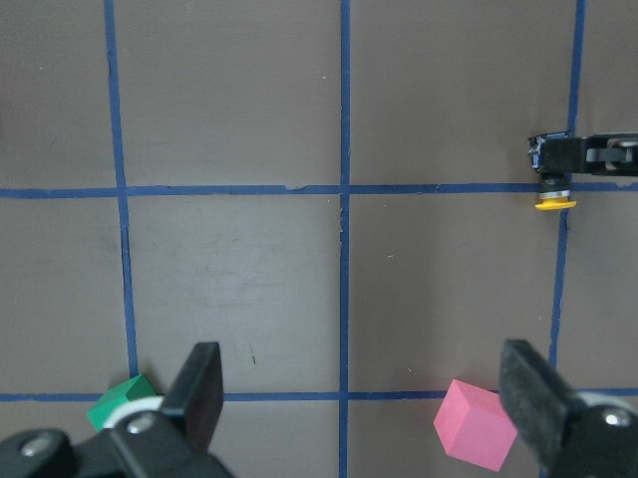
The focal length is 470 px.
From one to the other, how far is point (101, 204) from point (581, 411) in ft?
1.637

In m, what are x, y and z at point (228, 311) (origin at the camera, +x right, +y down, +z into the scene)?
(-0.109, 0.082, 0.518)

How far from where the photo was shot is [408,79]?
481 millimetres

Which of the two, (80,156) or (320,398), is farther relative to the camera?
(320,398)

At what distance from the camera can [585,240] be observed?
509mm

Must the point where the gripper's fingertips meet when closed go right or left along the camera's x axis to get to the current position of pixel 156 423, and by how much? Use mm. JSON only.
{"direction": "left", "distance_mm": 48}

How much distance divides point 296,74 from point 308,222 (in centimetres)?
15.4

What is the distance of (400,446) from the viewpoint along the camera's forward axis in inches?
21.45

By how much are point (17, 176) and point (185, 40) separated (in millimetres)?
230

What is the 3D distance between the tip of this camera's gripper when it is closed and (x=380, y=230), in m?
0.352

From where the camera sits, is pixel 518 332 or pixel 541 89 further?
pixel 518 332

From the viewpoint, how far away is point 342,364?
1.735ft

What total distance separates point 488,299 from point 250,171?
29.6 centimetres

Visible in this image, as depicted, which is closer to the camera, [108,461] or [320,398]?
[108,461]

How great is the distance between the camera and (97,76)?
0.477 m

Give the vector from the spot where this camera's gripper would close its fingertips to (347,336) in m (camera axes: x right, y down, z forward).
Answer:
(0.011, 0.072, 0.364)

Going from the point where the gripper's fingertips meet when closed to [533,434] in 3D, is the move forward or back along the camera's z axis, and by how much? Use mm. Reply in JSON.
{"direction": "back", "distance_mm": 38}

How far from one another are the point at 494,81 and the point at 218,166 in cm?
30.1

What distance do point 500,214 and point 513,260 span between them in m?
0.053

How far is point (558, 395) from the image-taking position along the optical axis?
0.360 ft

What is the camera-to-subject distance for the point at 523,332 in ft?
1.720

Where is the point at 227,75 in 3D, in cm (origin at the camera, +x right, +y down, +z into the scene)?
(-10.2, -16.7, 47.8)

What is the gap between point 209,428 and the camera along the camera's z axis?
0.129 meters

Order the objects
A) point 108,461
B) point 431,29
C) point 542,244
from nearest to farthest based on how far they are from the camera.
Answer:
point 108,461 → point 431,29 → point 542,244

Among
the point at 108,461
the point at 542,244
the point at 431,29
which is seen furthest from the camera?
the point at 542,244

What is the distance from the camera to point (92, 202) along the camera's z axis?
1.632 ft

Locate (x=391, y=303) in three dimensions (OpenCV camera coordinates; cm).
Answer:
(7.1, 7.3, 51.8)
